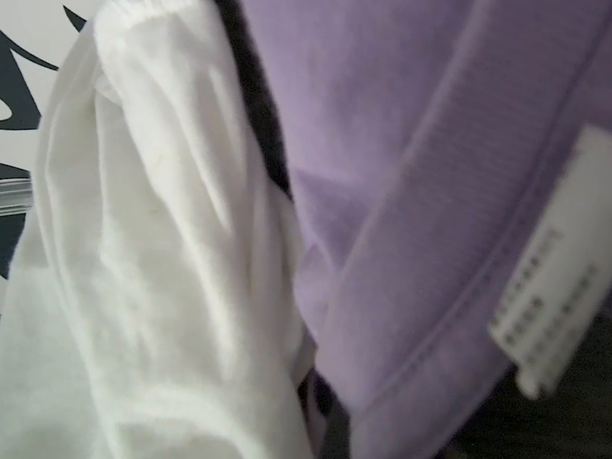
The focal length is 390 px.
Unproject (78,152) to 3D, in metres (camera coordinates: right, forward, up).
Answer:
(-0.081, 0.156, 0.027)

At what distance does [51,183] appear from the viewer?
0.495ft

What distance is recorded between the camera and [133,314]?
0.11 metres

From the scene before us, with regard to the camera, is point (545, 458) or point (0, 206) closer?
point (545, 458)

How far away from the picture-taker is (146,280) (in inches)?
4.36

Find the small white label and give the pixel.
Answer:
[577, 259]

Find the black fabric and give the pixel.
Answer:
(249, 88)

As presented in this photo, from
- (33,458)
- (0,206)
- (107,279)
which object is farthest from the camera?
(0,206)

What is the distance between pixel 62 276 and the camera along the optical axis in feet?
0.44

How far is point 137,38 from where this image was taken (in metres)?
0.10

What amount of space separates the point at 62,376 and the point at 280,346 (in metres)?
0.10

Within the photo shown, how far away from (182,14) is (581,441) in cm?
11.5

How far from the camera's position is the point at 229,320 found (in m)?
0.10

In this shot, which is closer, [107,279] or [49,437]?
[107,279]

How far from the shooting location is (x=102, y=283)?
0.12m

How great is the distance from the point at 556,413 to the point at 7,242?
72.3 cm

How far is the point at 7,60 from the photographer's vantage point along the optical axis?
1.302 feet

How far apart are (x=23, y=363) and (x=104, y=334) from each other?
6.2cm

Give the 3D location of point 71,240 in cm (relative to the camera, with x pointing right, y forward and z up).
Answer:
(-7.2, 13.8, -0.2)
